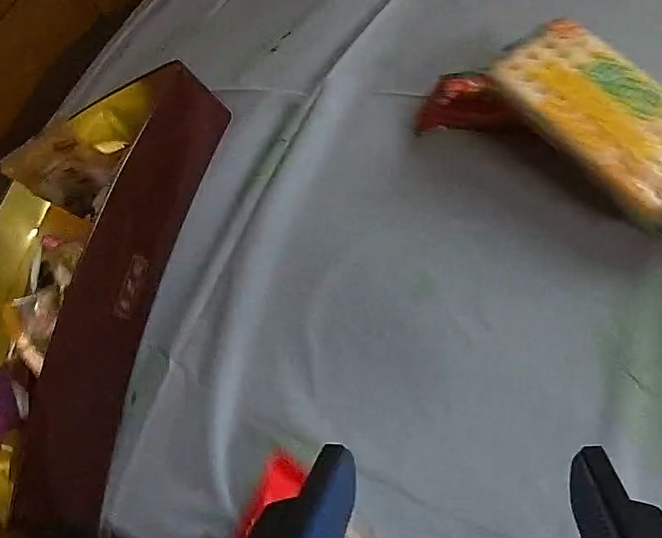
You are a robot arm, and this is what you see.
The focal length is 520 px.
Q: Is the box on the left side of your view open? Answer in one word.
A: Yes
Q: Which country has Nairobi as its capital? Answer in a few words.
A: Kenya, in East Africa
Q: Please report how much more distance separates the camera from the spot at pixel [446, 252] than from the cracker pack @ [608, 114].
A: 3.7 cm.
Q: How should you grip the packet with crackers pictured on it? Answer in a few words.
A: Gently, by its narrow sides
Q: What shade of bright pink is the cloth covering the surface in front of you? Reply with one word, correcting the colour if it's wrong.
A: Grey
